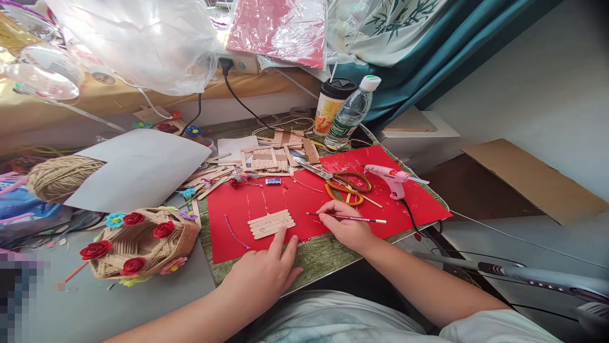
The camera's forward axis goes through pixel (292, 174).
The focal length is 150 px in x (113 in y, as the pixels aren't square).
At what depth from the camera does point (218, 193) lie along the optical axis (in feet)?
1.20

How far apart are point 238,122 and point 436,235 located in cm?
144.9

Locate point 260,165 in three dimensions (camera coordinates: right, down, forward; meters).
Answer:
(-0.085, -0.032, 0.394)

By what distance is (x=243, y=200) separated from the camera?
0.36 m

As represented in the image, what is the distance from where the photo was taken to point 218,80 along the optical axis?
1.112 feet

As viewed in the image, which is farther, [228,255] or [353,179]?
[353,179]

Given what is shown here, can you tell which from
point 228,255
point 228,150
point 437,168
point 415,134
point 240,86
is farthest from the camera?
point 437,168

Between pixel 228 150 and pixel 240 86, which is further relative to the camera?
pixel 228 150

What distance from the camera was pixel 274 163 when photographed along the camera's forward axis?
39.7 centimetres

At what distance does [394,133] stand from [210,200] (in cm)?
70.6

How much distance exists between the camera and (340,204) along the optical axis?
0.29m

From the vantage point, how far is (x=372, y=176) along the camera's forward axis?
15.93 inches

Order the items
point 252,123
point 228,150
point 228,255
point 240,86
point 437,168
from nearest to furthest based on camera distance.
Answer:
point 228,255, point 240,86, point 228,150, point 252,123, point 437,168

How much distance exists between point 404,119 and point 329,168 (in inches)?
20.89

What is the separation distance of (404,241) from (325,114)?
1127 mm

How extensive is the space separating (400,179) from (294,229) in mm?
271

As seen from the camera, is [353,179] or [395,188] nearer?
[395,188]

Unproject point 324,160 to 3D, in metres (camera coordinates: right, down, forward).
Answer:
(0.088, -0.057, 0.428)

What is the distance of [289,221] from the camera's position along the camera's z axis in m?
0.33

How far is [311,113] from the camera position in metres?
0.52

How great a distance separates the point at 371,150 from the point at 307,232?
35.5 cm

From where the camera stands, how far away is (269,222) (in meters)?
0.33

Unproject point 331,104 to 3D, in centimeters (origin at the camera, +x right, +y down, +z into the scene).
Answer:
(9.1, -22.4, 36.0)
